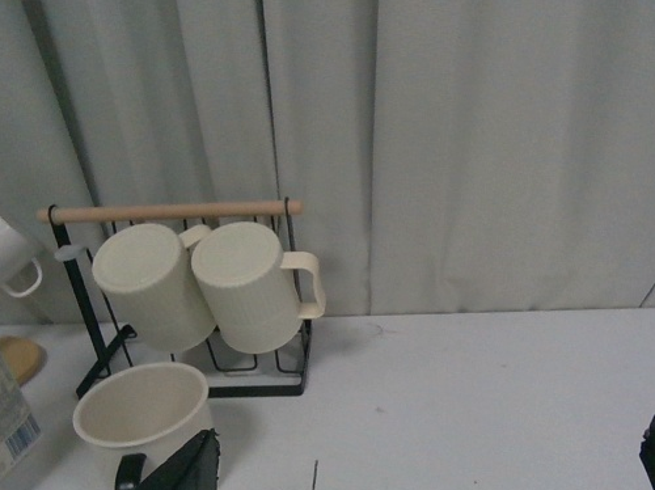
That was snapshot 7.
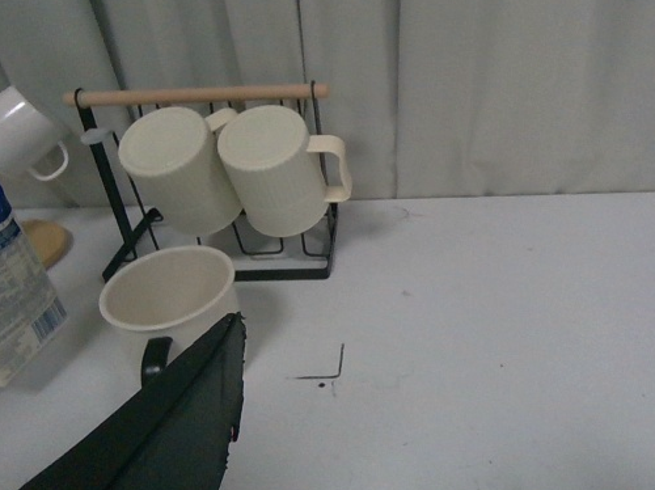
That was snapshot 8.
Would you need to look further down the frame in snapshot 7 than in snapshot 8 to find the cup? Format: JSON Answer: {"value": "yes"}
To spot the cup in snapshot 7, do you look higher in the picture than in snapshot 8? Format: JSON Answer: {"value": "no"}
